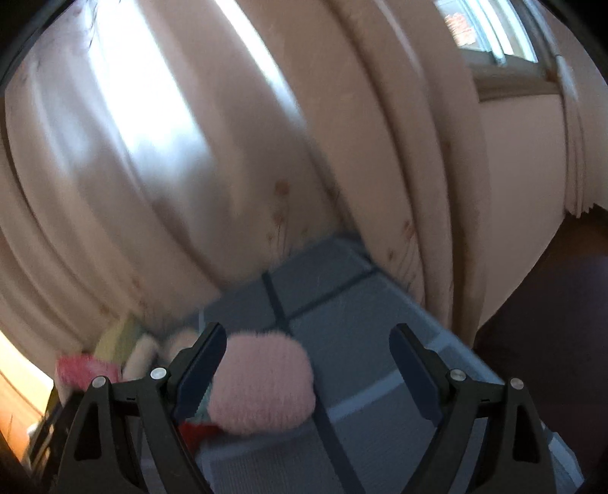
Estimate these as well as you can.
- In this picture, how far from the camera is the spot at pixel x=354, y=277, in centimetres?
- 23.4 cm.
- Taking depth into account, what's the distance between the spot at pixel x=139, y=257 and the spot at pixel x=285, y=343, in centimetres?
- 21.5 cm.
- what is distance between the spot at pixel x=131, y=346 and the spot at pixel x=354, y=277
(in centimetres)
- 32.3 cm.
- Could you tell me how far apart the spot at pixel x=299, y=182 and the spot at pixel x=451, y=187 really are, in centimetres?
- 18.4 cm.
